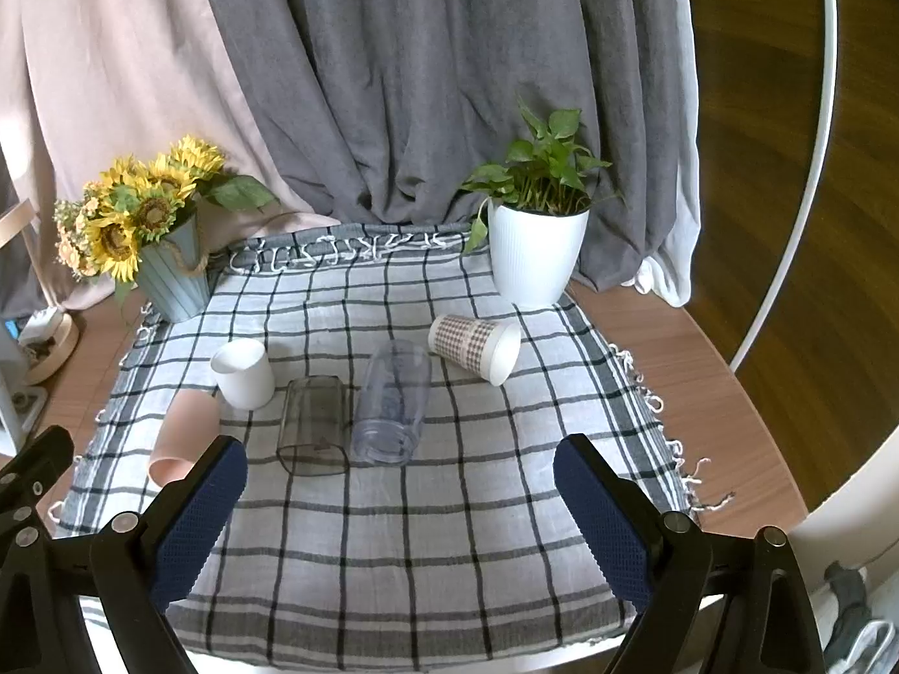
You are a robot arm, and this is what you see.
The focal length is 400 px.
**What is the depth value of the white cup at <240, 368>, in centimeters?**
44 cm.

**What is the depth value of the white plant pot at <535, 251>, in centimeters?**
48 cm.

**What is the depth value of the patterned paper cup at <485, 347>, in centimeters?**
42 cm.

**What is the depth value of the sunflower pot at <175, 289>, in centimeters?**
55 cm.

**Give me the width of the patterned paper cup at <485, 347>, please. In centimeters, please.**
6 cm.

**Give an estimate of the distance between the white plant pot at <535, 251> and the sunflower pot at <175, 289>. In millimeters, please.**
525 mm.

